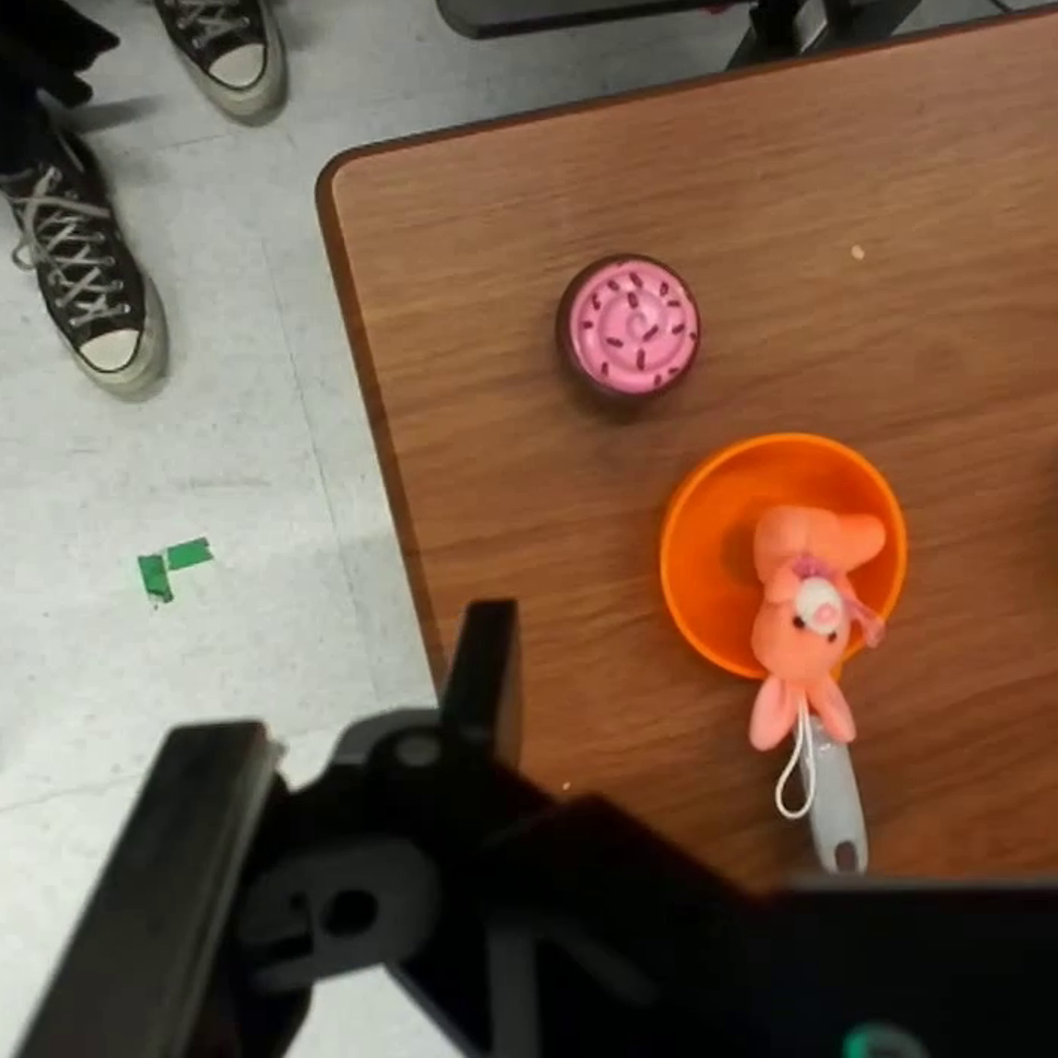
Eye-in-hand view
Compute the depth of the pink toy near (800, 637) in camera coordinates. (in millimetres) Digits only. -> 378
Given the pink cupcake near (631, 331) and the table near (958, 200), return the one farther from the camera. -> table
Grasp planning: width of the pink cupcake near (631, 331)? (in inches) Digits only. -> 1.8
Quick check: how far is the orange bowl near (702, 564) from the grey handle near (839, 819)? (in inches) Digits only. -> 4.1
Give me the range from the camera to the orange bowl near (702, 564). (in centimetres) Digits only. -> 41.1
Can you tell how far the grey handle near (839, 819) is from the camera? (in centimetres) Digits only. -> 39.6
